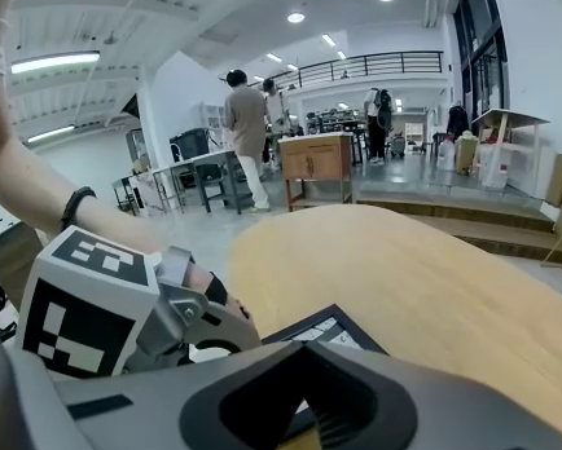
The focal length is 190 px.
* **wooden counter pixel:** [317, 163]
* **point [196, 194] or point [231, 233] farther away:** point [196, 194]
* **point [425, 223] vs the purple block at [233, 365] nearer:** purple block not found
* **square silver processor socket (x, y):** can't see any square silver processor socket
